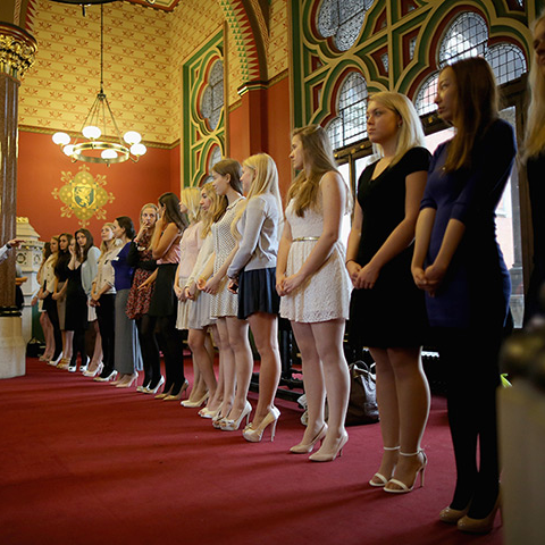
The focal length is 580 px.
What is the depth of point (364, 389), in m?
3.182
